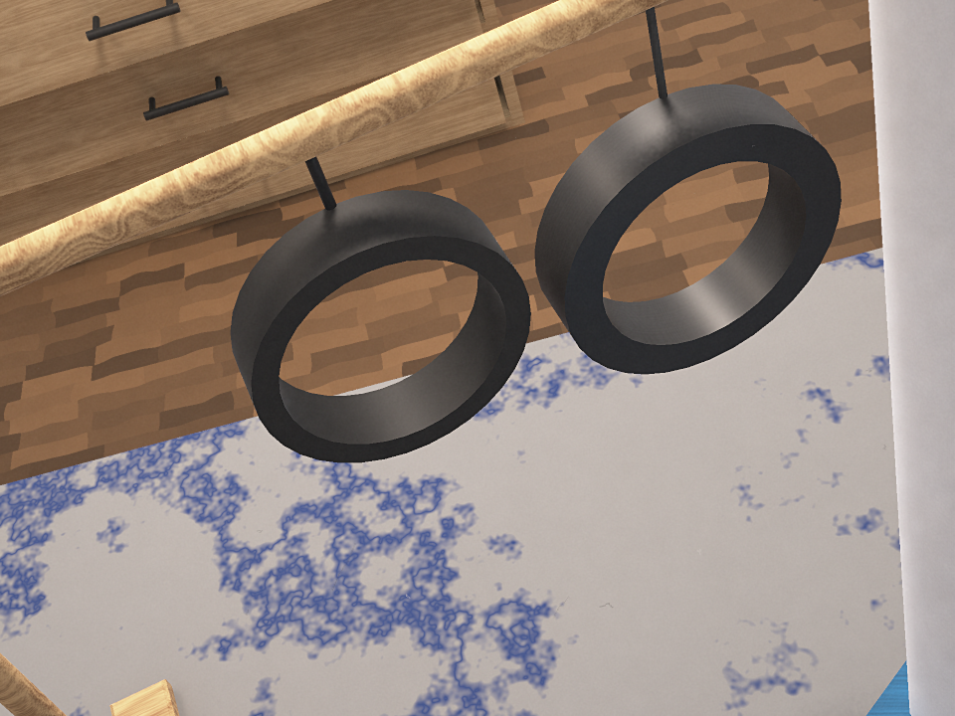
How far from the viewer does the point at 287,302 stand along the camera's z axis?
387 mm

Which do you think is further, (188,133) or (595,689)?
(188,133)

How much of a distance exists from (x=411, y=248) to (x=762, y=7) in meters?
1.626

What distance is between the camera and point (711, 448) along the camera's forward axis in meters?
0.691

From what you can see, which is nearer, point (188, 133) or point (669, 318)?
point (669, 318)

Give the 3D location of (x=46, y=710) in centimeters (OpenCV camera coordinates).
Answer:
(-16.4, 13.4, 50.8)

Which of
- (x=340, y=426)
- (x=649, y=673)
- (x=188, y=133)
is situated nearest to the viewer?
(x=340, y=426)

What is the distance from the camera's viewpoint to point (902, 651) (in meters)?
0.599

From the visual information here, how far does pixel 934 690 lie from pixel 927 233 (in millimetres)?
158

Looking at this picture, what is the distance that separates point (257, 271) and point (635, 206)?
0.118m

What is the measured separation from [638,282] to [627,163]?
3.974ft

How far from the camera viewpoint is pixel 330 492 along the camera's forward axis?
2.391ft

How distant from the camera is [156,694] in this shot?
0.658 m

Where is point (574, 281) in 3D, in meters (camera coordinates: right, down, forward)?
(0.031, -0.024, 0.426)

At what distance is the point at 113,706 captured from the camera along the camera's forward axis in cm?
65.9

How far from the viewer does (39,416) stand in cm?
169.7

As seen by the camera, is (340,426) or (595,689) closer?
(340,426)

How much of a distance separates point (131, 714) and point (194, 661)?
0.041 meters

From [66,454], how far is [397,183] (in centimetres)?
56.6

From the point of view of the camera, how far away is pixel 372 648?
0.661 metres

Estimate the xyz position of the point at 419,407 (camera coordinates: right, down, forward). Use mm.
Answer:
(-20, 17, 454)

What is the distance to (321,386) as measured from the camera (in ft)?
5.317

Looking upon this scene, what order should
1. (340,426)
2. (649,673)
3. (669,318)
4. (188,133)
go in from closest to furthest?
(340,426) < (669,318) < (649,673) < (188,133)
